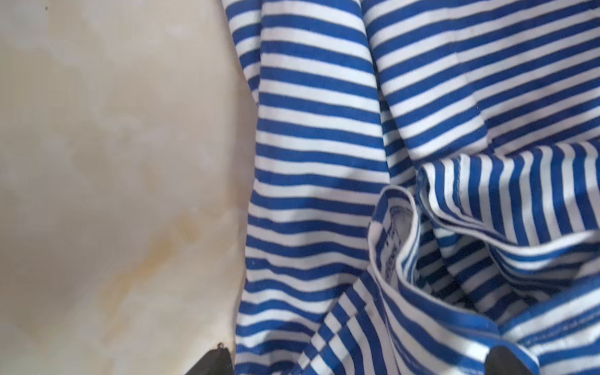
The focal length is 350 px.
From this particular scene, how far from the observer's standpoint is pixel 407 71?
14.5 centimetres

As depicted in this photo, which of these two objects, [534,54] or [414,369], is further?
[534,54]

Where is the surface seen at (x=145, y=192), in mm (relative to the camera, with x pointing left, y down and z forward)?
(63, 1, 160)

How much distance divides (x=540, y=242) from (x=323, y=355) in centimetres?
9.7

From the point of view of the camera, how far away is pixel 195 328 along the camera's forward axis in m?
0.17

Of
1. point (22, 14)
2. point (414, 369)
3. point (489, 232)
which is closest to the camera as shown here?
point (414, 369)

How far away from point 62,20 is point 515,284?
0.21m

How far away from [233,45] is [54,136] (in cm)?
7.9

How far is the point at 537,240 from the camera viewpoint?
0.13 m

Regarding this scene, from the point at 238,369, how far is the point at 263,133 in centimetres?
9.8

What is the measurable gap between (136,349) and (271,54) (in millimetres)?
129

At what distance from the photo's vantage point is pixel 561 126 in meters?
0.16

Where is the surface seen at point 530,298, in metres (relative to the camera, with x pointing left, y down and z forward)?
(-0.096, 0.043, 0.135)

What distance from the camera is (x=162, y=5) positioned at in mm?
156

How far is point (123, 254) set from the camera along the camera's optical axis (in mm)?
162

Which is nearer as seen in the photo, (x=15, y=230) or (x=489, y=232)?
(x=489, y=232)

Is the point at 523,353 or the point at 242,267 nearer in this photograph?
the point at 523,353

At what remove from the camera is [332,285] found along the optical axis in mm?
153

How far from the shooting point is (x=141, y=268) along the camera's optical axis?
0.532 feet

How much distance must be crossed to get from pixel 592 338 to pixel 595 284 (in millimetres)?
18

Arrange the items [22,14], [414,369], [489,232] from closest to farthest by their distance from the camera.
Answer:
1. [414,369]
2. [489,232]
3. [22,14]

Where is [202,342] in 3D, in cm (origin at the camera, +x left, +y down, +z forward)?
(4.1, 6.3, 16.5)

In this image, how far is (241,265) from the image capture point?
0.539 feet
